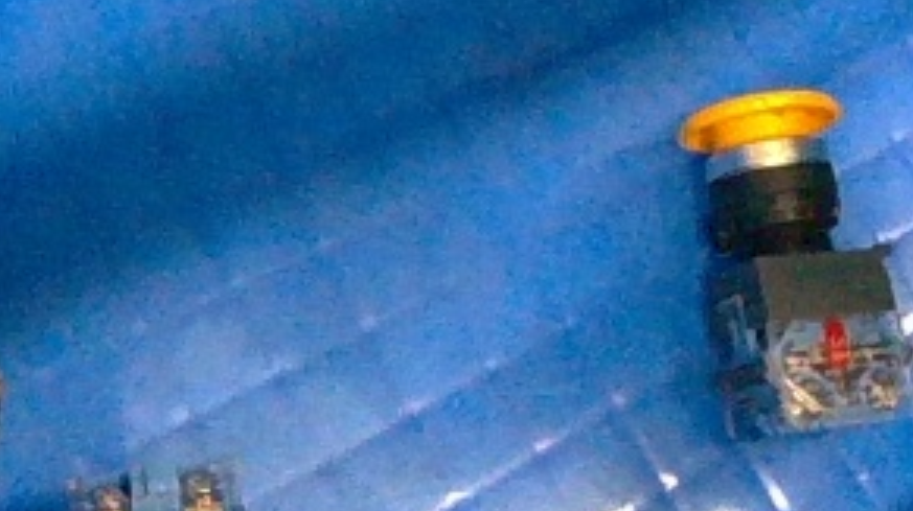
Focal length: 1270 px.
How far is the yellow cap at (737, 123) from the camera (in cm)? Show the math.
True span ≈ 3.6 cm
Opposite edges: (681, 133), (839, 105)
Span in the image = sqrt((839 - 681)^2 + (133 - 105)^2) = 160 px
Depth = focal length * true span / span in the image = 1270 * 3.6 / 160 = 28.6 cm
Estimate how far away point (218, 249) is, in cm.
27.8
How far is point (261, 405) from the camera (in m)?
0.267
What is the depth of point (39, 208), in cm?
27.1
